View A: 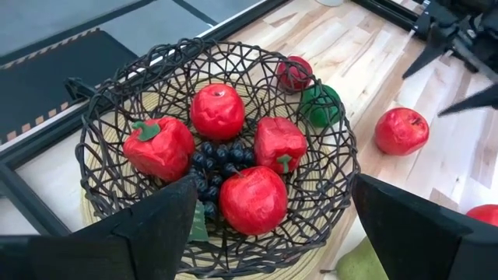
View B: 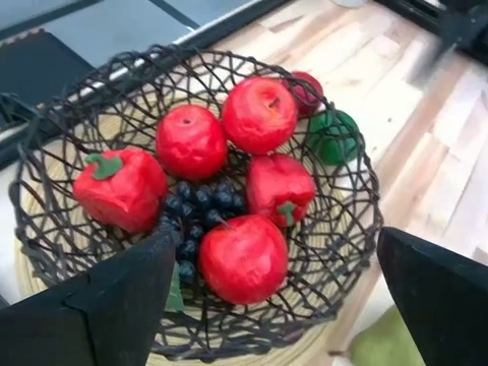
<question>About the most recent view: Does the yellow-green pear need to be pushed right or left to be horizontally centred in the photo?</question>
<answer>left</answer>
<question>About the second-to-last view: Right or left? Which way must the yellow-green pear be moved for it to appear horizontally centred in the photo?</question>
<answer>left</answer>
